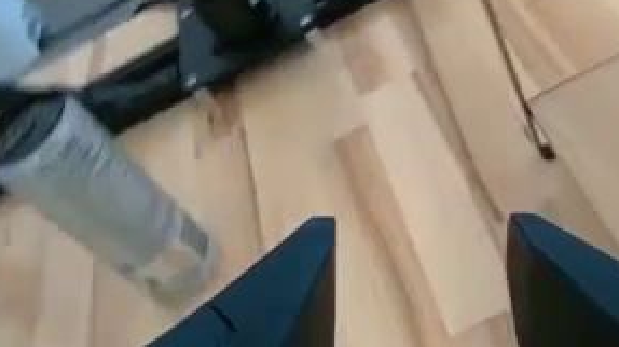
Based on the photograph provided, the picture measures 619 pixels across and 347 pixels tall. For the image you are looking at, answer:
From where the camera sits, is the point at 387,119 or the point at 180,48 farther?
the point at 180,48

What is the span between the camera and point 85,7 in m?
2.718

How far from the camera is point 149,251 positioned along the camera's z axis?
1.425 ft

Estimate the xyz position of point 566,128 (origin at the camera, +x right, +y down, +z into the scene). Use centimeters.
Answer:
(13.5, -2.4, 35.8)

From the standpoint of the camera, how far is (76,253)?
1.835 ft

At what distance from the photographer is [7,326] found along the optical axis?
54.3 cm

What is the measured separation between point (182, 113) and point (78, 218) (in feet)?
0.728

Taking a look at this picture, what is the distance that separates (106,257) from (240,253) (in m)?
0.087

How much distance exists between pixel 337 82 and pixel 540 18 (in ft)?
0.518

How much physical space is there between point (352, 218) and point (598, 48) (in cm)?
19.4

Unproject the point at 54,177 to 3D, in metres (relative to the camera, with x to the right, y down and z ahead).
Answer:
(-0.133, 0.001, 0.381)

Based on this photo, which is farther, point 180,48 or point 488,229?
point 180,48

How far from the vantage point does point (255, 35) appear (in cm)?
58.6

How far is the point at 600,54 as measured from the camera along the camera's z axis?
43.2cm

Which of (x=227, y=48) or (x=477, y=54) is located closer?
(x=477, y=54)

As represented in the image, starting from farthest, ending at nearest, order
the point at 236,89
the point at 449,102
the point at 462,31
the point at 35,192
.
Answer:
the point at 236,89 → the point at 462,31 → the point at 449,102 → the point at 35,192

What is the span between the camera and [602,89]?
36.1 centimetres

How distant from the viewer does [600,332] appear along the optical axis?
73 mm

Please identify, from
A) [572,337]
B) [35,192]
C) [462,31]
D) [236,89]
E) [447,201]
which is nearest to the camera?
[572,337]

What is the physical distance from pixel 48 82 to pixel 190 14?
0.199m

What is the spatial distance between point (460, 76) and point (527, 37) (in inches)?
2.11

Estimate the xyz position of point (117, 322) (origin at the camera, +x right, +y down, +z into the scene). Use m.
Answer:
(-0.128, 0.099, 0.492)

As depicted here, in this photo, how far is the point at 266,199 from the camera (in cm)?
49.7
